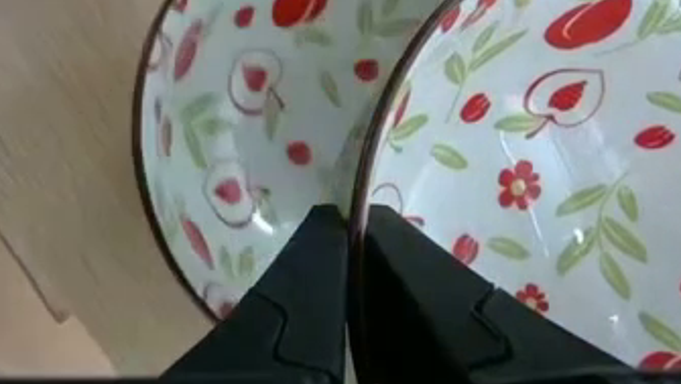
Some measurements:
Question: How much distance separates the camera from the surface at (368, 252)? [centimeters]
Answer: 9.4cm

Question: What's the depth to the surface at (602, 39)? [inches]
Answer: 5.8in

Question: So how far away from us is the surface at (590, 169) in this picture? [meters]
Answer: 0.157m

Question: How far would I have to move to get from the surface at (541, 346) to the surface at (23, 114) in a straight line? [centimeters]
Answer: 16.0cm

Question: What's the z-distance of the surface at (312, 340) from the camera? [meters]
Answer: 0.065m

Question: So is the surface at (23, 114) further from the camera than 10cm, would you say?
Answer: yes

